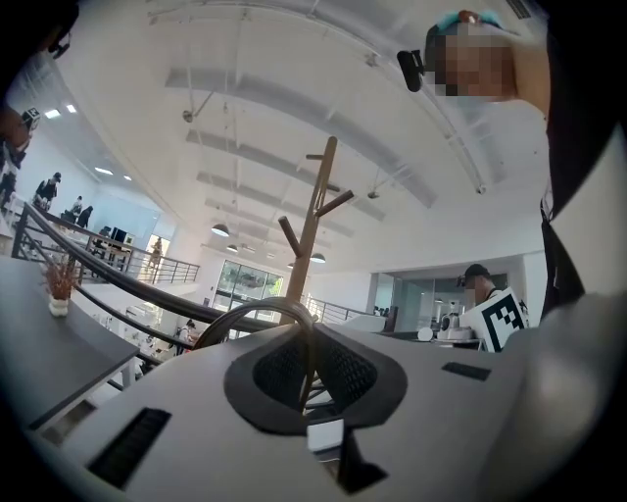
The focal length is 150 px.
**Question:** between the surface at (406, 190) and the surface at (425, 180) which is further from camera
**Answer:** the surface at (406, 190)

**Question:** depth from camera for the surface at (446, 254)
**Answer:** 8.1 ft

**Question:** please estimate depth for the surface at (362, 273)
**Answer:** 15.5 ft

